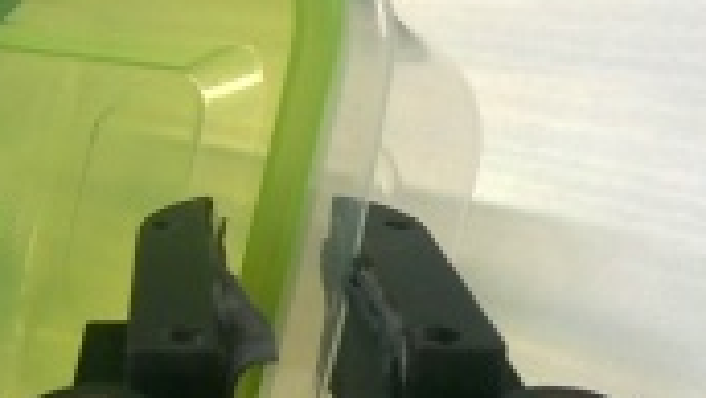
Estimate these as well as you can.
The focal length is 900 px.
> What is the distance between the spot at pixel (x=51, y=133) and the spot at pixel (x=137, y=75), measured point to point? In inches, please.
They're about 1.1 in apart.
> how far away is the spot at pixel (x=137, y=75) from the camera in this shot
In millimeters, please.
That's 168 mm.
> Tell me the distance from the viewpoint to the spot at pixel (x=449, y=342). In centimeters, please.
7.7 cm or so.
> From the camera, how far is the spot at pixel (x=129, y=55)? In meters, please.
Looks like 0.169 m.
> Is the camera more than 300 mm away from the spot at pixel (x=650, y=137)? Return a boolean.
false
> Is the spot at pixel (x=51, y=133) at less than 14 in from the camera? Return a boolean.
true
